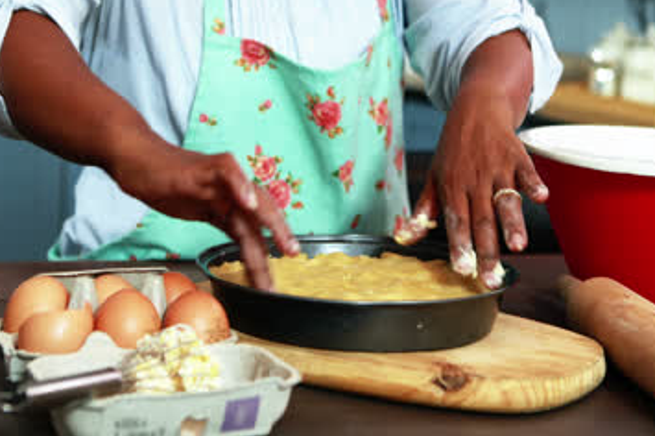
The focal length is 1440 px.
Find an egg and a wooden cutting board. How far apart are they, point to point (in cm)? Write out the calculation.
Egg: pixel (56, 331), depth: about 100.0 cm
Wooden cutting board: pixel (465, 370), depth: about 106.6 cm
Offset in the image plane: about 29.0 cm
Depth offset = 106.6 - 100.0 = 6.6 cm
Straight-line distance = sqrt(offset in the image plane^2 + depth offset^2) = sqrt(29.0^2 + 6.6^2) = 29.7 cm
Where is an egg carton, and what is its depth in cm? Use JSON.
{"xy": [78, 302], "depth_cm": 108.0}
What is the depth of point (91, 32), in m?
1.52
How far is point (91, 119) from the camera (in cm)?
113.5
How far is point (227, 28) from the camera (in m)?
1.49
